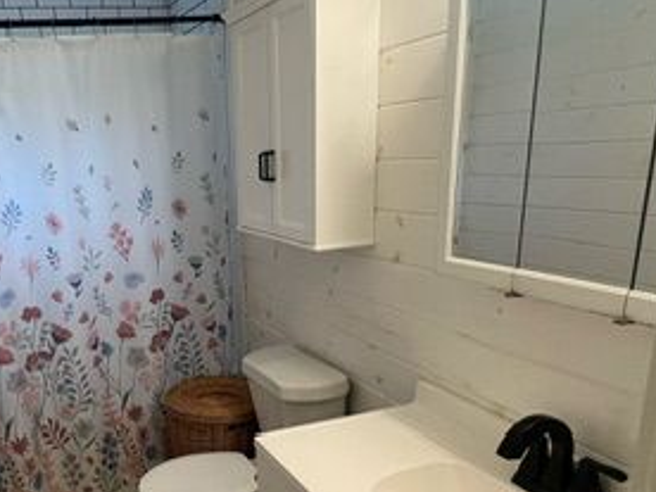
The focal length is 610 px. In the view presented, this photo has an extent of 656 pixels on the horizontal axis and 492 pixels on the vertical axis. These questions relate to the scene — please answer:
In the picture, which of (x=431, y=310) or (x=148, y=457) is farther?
(x=148, y=457)

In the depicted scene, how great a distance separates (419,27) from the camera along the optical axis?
1.54 m

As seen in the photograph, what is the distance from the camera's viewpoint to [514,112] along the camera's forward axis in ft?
4.25

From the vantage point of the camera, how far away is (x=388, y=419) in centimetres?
150

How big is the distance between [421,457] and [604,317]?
44cm

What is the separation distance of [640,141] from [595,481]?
58 cm

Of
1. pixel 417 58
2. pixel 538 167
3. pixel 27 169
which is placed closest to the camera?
pixel 538 167

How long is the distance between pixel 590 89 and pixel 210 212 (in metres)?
1.54

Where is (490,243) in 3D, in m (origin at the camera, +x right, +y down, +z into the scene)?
(0.30, 0.01, 1.32)

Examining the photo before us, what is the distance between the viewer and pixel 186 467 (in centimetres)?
184

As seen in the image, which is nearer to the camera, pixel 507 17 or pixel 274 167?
pixel 507 17

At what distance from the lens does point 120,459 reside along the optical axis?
235 cm

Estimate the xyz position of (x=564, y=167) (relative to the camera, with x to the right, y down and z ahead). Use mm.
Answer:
(385, -119, 1220)

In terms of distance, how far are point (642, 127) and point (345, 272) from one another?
899 mm

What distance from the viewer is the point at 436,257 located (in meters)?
1.44

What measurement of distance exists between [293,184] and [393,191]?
26cm

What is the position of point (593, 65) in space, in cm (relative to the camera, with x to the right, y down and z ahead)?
(40, -28, 118)

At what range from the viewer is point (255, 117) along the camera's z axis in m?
1.85

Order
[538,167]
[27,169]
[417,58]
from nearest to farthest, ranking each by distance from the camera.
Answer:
[538,167], [417,58], [27,169]

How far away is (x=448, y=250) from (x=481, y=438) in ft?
1.39

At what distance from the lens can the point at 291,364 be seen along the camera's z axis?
1.97m

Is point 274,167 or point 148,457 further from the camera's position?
point 148,457

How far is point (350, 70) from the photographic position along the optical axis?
63.3 inches
